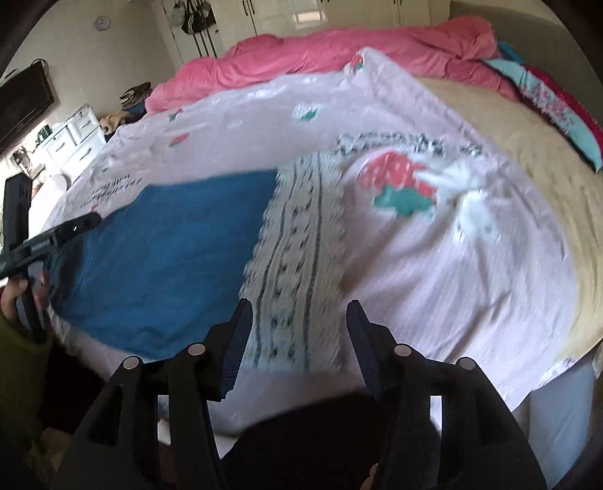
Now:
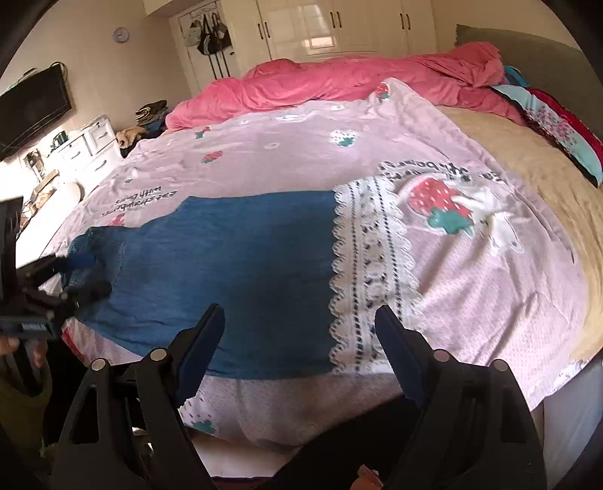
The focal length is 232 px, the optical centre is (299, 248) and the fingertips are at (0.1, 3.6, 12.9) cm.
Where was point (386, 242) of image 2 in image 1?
[314, 225]
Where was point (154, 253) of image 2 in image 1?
[115, 244]
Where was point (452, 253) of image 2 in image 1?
[399, 239]
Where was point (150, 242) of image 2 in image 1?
[111, 233]
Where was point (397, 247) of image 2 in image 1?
[326, 231]
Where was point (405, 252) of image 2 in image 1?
[334, 237]
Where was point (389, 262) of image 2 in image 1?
[311, 248]
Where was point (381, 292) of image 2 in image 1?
[293, 281]
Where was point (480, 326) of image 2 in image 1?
[425, 332]
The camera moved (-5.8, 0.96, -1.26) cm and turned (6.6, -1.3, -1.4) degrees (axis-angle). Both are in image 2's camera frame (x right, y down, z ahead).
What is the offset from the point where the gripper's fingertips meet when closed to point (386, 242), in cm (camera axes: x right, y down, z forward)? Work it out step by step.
In image 1: (314, 225)
Lens distortion: small
With the camera's turn undone = (314, 225) rotated by (-6.6, 1.3, 1.4) degrees = (319, 252)
Shift in x = 319 − 386 = -67 px
Pixels from centre = 319 − 299 = 20 px
Depth = (focal length × move right − pixels from centre × move ahead) ÷ shift = (232 × (-5.8) − 20 × (-1.26)) ÷ (-67) = (-1345.6 − (-25.2)) ÷ (-67) = -1320.4 ÷ (-67) = 19.7 cm
Right of the camera ≈ 7.8 cm
Down from the camera ≈ -0.5 cm
Offset = (right, down, depth) − fingertips = (7.8, -0.5, 19.7) − (0.1, 3.6, 12.9) = (7.7, -4.1, 6.8) cm
Would closing now pinch that exact spot? no
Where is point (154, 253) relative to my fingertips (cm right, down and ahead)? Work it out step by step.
In image 1: (115, 244)
Lens distortion: too large to triangulate
Depth ≈ 25.5 cm
Right of the camera ≈ -18.6 cm
Down from the camera ≈ 0.7 cm
Offset = (right, down, depth) − fingertips = (-18.6, 0.7, 25.5) − (0.1, 3.6, 12.9) = (-18.7, -2.9, 12.6) cm
Would closing now pinch that exact spot? no
